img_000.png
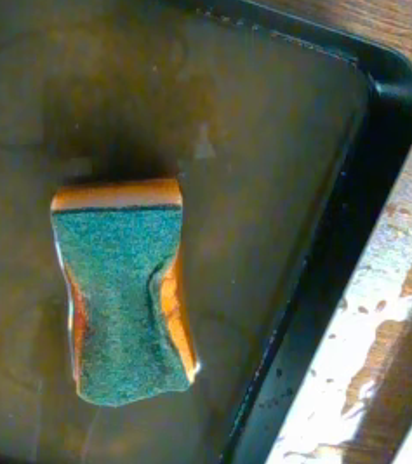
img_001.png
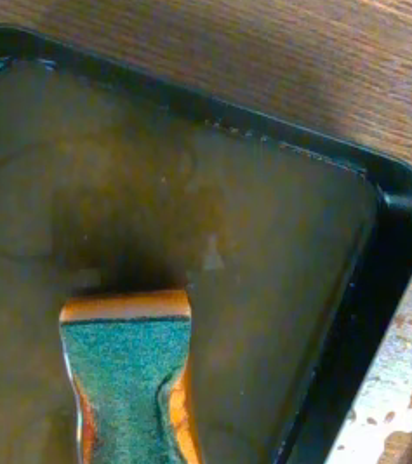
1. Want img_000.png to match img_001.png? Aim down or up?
Up.
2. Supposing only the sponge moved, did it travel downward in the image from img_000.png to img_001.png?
Yes.
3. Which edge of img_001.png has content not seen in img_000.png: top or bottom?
Top.
